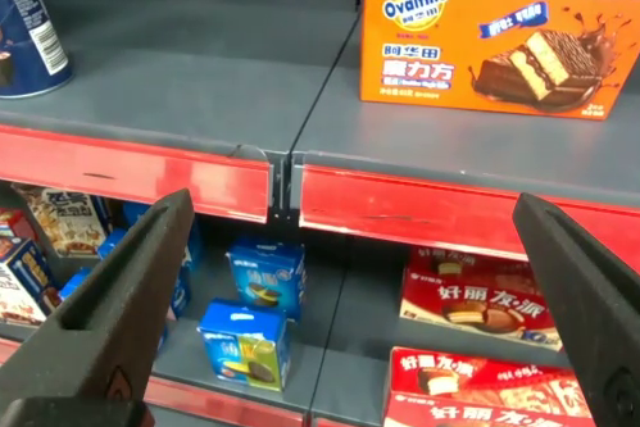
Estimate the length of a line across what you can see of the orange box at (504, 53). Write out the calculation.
Real size ≈ 18.8 cm
Endpoints: (363, 53), (639, 53)
Apparent size = 639 - 363 = 276 px
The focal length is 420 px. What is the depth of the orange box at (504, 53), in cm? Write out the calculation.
Distance = focal length * real size / apparent size = 420 * 18.8 / 276 = 28.6 cm
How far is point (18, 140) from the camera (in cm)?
30.2
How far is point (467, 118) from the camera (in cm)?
31.5
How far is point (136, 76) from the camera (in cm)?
35.7
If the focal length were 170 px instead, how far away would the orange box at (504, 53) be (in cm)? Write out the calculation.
Distance = focal length * real size / apparent size = 170 * 18.8 / 276 = 11.6 cm
